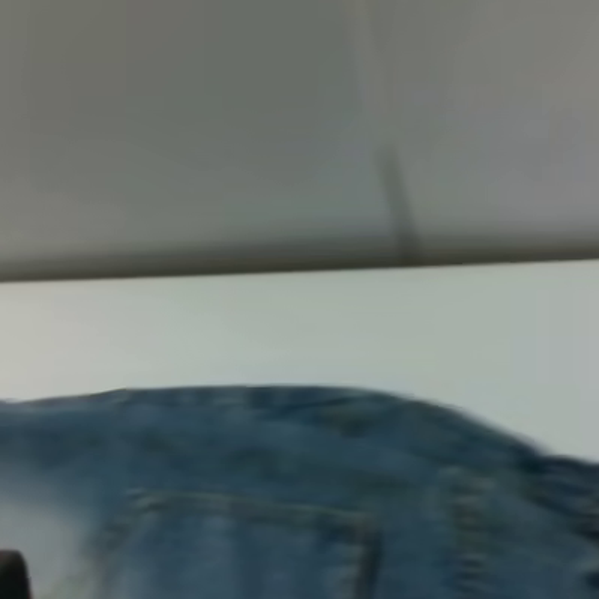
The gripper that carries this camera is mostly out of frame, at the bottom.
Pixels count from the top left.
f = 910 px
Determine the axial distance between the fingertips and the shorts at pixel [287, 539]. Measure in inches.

8.4

